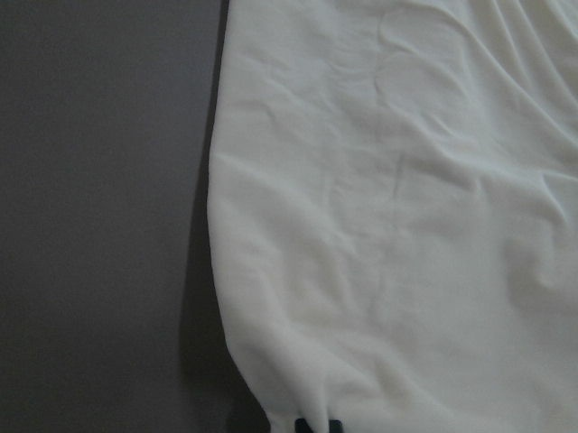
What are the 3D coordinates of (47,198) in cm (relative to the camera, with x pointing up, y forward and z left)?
(0.7, 15.1, 8.7)

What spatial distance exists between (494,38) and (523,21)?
0.104 feet

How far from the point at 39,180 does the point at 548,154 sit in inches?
10.33

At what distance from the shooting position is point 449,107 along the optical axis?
0.219 meters

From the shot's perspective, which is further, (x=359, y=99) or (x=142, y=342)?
(x=359, y=99)

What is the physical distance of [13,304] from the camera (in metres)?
0.142

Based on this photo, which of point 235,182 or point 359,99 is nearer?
point 235,182

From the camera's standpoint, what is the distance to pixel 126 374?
0.152 metres

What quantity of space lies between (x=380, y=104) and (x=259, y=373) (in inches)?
5.36

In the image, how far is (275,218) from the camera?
0.582 feet

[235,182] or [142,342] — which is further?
[235,182]

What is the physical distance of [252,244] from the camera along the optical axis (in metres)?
0.171

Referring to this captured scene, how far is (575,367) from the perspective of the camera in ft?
0.723

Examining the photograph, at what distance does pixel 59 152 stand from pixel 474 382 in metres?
0.206

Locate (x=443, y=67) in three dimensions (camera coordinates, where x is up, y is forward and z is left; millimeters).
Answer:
(81, 223, -82)

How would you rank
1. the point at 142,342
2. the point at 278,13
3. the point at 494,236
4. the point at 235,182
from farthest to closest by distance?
the point at 494,236, the point at 278,13, the point at 235,182, the point at 142,342

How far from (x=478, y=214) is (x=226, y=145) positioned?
0.131 meters

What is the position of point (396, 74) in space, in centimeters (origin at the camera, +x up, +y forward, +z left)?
(7.3, 21.3, -5.4)

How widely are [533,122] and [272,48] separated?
16.1 cm

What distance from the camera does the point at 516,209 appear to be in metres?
0.223

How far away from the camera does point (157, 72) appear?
0.175m

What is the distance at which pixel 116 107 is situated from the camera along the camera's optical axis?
0.166 meters

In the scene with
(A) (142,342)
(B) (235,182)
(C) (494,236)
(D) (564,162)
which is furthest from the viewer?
(D) (564,162)
